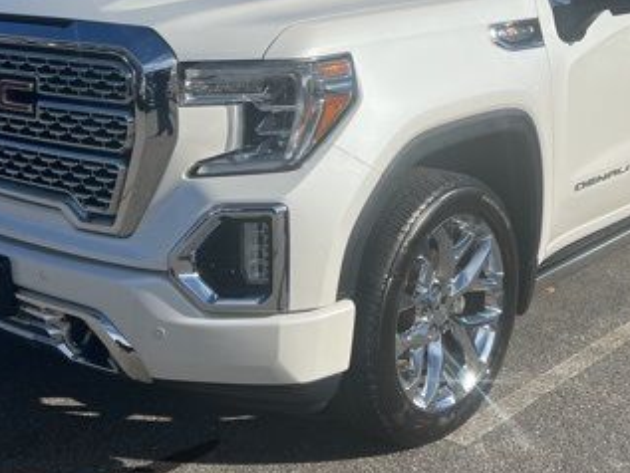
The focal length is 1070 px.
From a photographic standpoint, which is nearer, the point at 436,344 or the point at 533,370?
the point at 436,344

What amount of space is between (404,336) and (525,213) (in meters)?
0.76

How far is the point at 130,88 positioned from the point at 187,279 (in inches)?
21.2

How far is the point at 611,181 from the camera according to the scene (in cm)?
427

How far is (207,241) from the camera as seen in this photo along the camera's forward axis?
2.89 meters

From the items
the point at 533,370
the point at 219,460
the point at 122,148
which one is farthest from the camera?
the point at 533,370

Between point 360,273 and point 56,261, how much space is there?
87cm

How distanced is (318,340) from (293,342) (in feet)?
0.27

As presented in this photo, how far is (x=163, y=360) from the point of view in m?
2.98

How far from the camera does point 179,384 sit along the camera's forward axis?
10.0ft

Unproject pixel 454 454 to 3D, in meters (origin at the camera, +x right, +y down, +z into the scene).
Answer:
(0.45, 0.70, 3.52)

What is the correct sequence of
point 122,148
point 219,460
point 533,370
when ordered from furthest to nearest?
point 533,370, point 219,460, point 122,148

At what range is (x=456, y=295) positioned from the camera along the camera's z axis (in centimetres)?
355

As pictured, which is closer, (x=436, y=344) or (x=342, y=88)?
(x=342, y=88)

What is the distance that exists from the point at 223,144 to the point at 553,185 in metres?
1.48

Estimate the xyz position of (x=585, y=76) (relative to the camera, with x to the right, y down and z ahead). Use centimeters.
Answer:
(101, -60, 393)

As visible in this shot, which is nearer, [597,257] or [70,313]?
[70,313]

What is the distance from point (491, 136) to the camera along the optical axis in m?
3.52

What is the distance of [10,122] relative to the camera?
3246 millimetres

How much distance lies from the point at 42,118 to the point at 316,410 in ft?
3.82

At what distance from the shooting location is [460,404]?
3.61 metres

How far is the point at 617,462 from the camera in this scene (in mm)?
3464

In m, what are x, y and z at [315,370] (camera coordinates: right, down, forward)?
(0.00, 0.37, 3.00)
